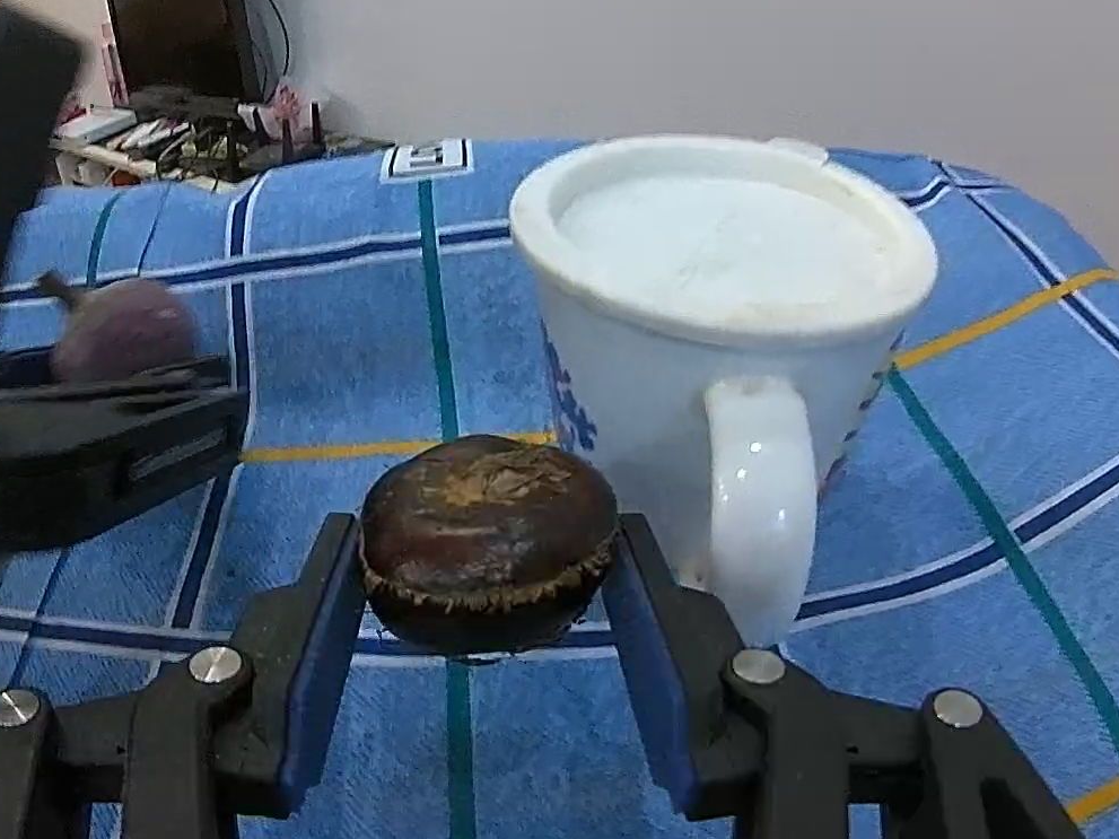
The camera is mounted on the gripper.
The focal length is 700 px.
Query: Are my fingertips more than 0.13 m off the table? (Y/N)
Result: N
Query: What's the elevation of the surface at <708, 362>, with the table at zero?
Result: 0.082 m
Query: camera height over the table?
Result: 0.155 m
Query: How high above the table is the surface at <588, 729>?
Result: 0.000 m
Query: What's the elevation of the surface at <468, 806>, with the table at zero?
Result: 0.000 m
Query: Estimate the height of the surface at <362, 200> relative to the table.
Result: 0.057 m
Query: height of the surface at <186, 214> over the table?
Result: 0.056 m
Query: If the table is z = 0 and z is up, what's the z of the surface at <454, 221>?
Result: 0.050 m
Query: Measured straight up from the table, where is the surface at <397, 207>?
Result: 0.054 m
